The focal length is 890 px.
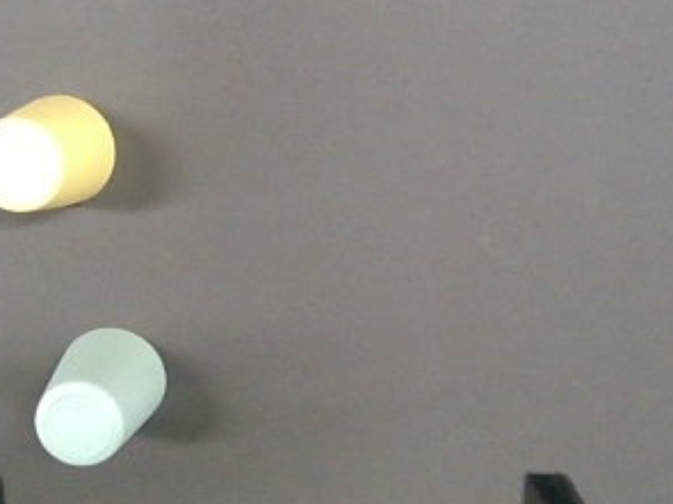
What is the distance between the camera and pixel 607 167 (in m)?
0.603

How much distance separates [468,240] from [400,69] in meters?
0.127

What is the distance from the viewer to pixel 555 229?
2.011ft

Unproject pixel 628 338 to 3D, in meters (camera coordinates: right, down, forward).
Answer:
(0.204, 0.060, 0.631)

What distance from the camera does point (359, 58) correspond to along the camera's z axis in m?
0.586

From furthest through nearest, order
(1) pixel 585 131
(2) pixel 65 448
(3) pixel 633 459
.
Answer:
(3) pixel 633 459
(1) pixel 585 131
(2) pixel 65 448

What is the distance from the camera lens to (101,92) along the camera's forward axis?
0.590 m

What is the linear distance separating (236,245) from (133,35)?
159 mm

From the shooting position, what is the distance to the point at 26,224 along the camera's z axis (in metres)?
0.611

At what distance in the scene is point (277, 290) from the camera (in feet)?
2.042

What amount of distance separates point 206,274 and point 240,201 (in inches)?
2.27

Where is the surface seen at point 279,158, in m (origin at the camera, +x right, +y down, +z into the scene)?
(-0.039, -0.065, 0.601)

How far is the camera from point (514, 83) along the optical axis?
1.937 ft

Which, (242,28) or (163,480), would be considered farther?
(163,480)

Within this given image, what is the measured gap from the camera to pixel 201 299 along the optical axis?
2.046ft

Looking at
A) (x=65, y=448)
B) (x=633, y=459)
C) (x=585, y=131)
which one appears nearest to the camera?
(x=65, y=448)

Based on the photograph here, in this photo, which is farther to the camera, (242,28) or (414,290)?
(414,290)

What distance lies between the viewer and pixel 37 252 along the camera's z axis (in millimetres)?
615

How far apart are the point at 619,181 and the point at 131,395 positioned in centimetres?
35.7

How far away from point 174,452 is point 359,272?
7.49 inches

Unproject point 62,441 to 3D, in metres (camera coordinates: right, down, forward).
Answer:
(-0.170, 0.116, 0.547)

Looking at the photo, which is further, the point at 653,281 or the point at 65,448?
the point at 653,281

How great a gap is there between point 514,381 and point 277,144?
9.35 inches
